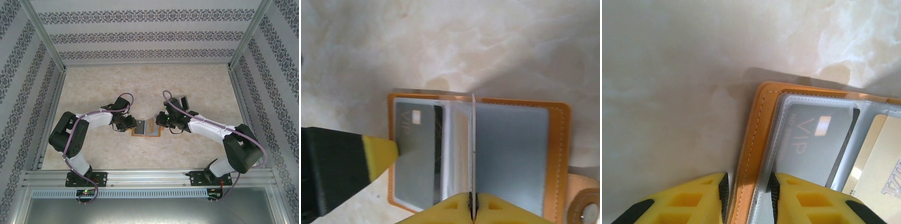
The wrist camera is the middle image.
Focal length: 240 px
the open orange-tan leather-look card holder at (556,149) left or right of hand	Right.
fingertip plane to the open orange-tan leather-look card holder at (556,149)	0.050m.
